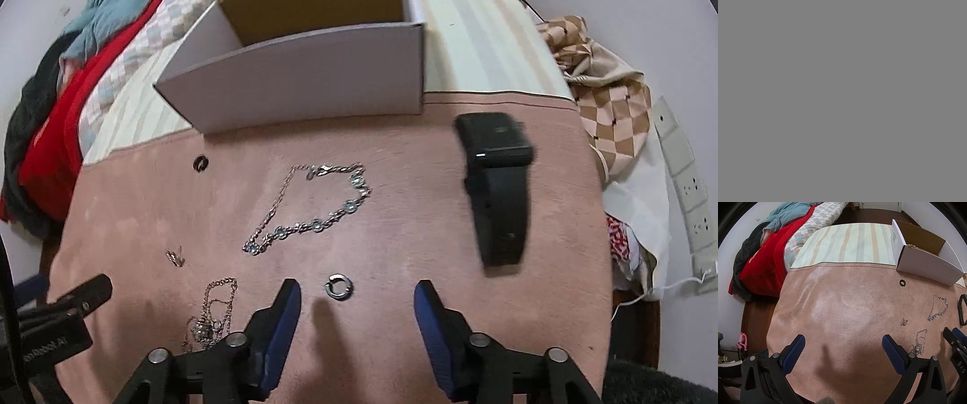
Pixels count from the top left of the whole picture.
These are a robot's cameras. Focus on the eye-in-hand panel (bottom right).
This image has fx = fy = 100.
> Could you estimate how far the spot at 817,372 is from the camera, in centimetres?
About 14.2 centimetres.
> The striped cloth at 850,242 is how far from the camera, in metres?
The depth is 0.211 metres.
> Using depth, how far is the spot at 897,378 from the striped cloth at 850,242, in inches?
12.7 inches
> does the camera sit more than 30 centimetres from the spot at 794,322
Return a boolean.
False
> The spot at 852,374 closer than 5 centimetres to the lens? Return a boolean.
False
